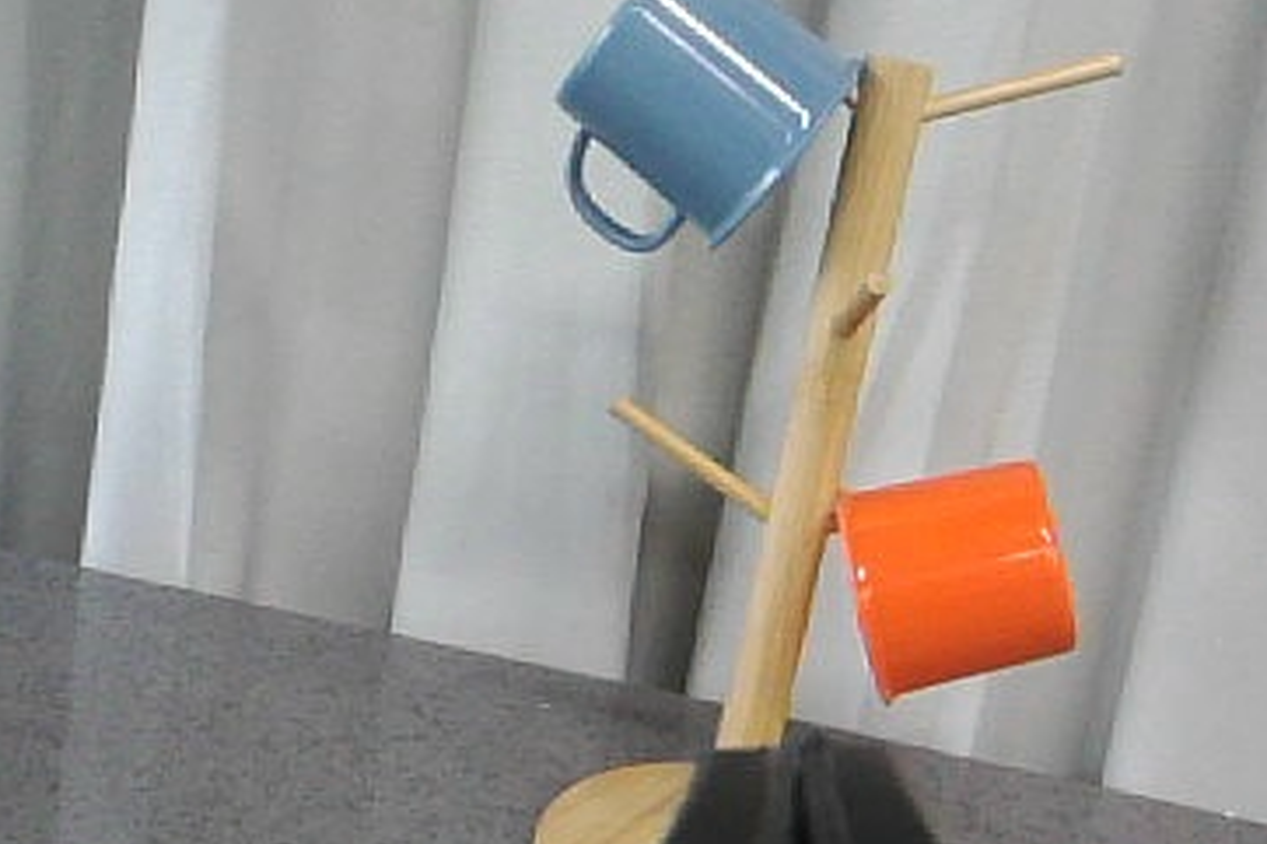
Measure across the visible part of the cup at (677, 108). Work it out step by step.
Physical span ≈ 6.6 cm
Opposite edges: (594, 46), (776, 182)
Span in the image = √((776 − 594)² + (182 − 46)²) = 227 px
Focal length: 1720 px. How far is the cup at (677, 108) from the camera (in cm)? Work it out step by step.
Depth = focal length × physical span / span in the image = 1720 × 6.6 / 227 = 50.0 cm
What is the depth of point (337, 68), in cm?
70.3
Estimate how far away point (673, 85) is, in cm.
49.6
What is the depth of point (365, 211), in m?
0.723
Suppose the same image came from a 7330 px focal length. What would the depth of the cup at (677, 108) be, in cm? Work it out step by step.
Depth = focal length × physical span / span in the image = 7330 × 6.6 / 227 = 213.1 cm
